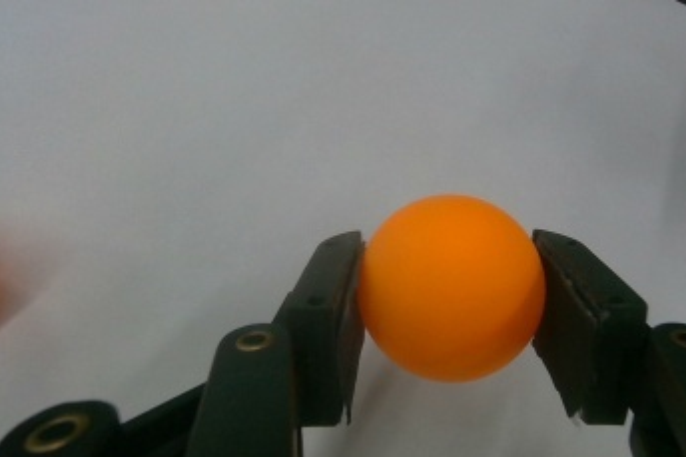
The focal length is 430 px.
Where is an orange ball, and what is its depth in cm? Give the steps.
Location: (453, 278)
Edges: (385, 222), (518, 355)
Span in the image = sqrt((518 - 385)^2 + (355 - 222)^2) = 188 px
Real span ≈ 3.3 cm
Distance = focal length * real span / span in the image = 430 * 3.3 / 188 = 7.5 cm
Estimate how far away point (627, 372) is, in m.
0.068
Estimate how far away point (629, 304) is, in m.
0.067
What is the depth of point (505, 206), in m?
0.184
